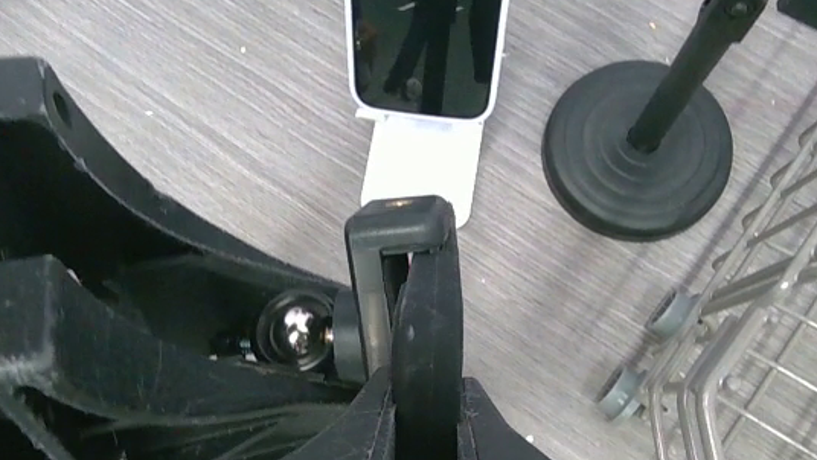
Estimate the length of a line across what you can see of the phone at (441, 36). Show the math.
True size: about 7.4 cm
Edges: (348, 36), (503, 36)
Size in the image = 503 - 348 = 155 px
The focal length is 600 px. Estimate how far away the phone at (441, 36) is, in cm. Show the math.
Depth = focal length * true size / size in the image = 600 * 7.4 / 155 = 28.6 cm
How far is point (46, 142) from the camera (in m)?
0.12
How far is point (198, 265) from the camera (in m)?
0.16
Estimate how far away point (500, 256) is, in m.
0.35
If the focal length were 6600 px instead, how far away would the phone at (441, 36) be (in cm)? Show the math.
Depth = focal length * true size / size in the image = 6600 * 7.4 / 155 = 315.1 cm
